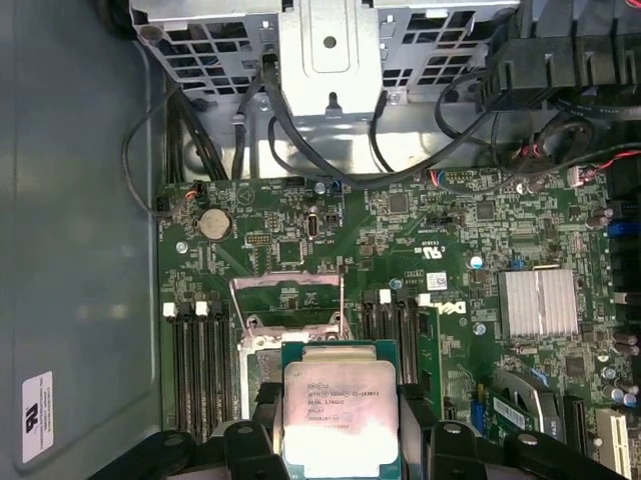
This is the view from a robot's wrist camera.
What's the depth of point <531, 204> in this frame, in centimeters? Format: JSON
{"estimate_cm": 26.5}
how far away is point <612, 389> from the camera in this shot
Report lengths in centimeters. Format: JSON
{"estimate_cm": 25.5}
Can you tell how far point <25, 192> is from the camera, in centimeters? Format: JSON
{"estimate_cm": 14.7}
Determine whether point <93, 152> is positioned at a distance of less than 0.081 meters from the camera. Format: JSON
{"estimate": false}
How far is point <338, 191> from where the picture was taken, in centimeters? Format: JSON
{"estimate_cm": 25.5}
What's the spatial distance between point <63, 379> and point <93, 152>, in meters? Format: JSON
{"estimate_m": 0.108}
